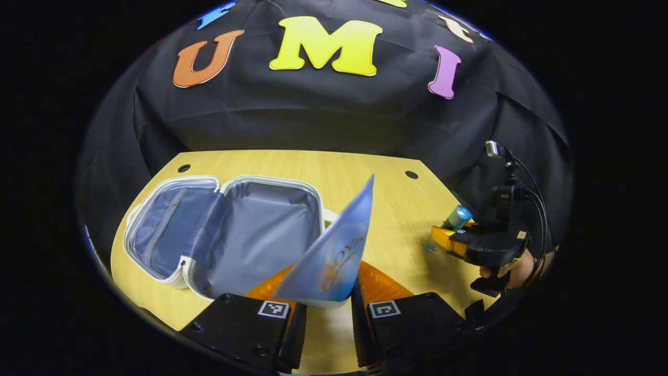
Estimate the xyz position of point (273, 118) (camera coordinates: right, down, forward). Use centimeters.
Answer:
(-18.9, -25.5, 45.3)

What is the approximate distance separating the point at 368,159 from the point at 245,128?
17.90 inches

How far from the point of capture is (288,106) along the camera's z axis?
43.6 cm

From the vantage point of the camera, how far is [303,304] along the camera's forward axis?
77 millimetres

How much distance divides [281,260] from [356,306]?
0.203 m

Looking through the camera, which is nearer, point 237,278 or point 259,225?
point 237,278

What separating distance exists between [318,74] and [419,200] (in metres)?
0.536

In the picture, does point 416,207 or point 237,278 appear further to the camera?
point 416,207

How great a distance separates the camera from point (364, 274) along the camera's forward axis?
0.352 ft

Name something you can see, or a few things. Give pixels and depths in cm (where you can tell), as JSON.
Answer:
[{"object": "wooden table", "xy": [365, 172], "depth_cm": 52.8}, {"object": "blue-capped bottle", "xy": [458, 216], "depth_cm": 23.9}, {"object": "white suitcase", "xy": [224, 235], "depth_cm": 23.6}, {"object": "flat blue tube", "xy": [334, 250]}]

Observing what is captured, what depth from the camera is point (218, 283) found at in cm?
17.2

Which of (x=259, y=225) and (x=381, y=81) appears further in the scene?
(x=381, y=81)

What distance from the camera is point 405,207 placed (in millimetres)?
426

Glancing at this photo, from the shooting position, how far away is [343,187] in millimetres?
451

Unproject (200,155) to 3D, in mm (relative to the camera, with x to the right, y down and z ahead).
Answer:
(-477, -138, 441)

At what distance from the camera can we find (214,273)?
181mm

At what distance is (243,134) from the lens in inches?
18.32

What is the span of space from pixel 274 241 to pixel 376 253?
0.198 m
